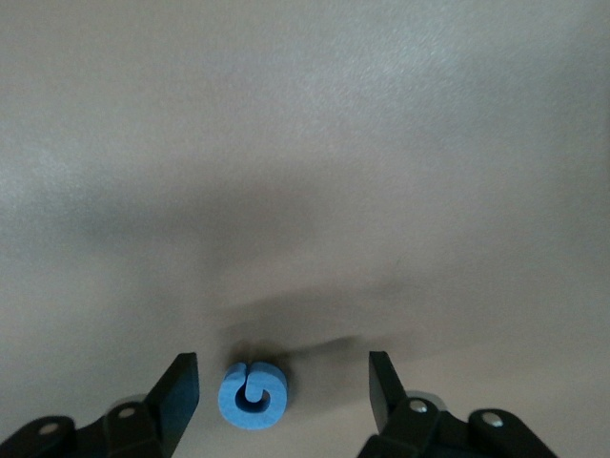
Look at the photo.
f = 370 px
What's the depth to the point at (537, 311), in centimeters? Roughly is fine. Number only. 17
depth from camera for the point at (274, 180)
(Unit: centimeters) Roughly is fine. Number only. 15
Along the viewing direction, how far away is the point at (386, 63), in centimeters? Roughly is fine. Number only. 14
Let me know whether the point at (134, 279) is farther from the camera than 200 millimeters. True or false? false
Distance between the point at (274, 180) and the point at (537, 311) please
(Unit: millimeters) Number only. 136
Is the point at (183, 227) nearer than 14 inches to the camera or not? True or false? true
